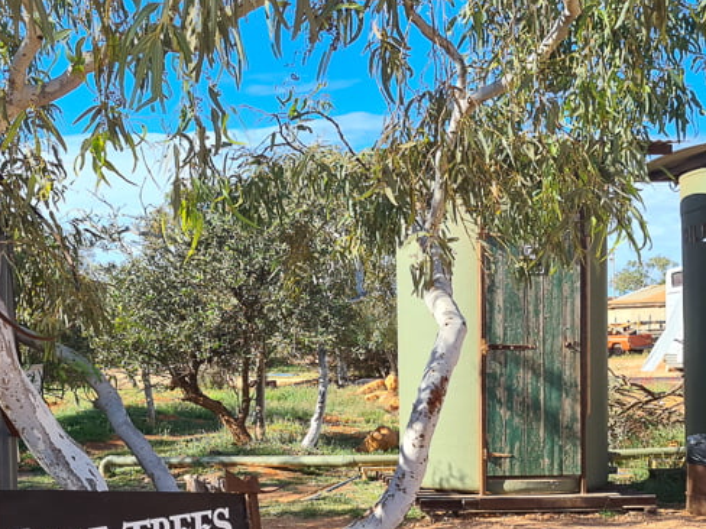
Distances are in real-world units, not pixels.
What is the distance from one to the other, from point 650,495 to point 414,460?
5.82 m

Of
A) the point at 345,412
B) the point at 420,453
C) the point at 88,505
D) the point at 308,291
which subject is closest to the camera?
the point at 88,505

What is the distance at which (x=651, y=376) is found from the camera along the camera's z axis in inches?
1213

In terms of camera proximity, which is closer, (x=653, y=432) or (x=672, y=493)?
(x=672, y=493)

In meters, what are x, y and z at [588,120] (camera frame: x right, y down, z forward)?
(1.35, -0.82, 6.34)

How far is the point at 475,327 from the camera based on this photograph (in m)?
10.6

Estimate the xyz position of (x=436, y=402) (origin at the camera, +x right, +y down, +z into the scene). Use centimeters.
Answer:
(45, 75, 566)

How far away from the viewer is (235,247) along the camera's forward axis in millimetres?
14837

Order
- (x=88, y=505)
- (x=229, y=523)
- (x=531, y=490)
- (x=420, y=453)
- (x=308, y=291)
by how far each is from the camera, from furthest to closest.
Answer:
(x=308, y=291)
(x=531, y=490)
(x=420, y=453)
(x=229, y=523)
(x=88, y=505)

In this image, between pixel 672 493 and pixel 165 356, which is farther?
pixel 165 356

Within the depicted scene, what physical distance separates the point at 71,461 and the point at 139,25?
224cm

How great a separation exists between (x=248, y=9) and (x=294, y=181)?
266cm

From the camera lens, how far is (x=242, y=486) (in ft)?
15.0

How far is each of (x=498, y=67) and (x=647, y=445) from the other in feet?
30.7

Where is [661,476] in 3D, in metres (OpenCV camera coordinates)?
(3.63, 2.53, 12.59)

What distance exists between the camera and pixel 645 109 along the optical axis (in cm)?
738

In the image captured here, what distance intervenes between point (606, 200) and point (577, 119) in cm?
52

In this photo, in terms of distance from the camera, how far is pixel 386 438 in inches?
632

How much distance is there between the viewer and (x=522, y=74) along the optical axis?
6001 mm

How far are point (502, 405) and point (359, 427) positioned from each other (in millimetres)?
9335

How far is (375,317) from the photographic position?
723 inches

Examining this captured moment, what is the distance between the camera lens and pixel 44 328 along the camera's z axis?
6.76m

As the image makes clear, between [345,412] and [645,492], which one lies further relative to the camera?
[345,412]
